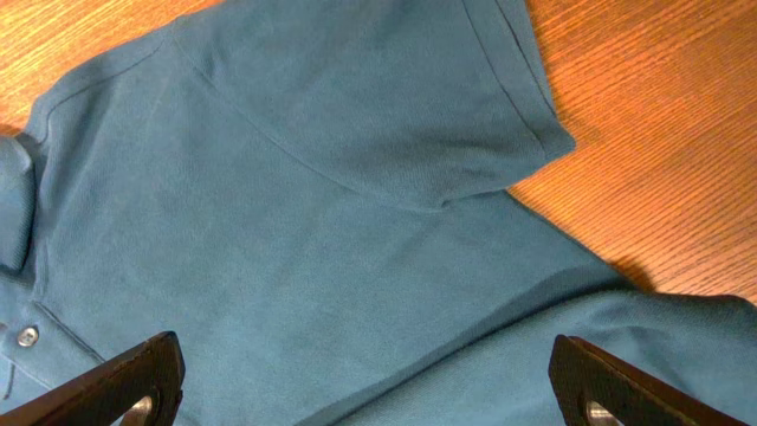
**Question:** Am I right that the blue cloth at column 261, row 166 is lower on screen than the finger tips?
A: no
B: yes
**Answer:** A

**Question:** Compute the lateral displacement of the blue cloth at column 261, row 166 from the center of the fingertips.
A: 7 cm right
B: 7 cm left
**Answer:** B

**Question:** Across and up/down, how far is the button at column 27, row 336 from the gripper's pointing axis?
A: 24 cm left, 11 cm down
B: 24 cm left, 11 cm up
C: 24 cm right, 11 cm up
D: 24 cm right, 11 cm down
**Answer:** A

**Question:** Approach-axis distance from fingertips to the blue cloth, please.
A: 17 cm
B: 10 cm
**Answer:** A

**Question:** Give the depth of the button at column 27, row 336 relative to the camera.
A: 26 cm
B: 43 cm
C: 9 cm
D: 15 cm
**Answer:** A

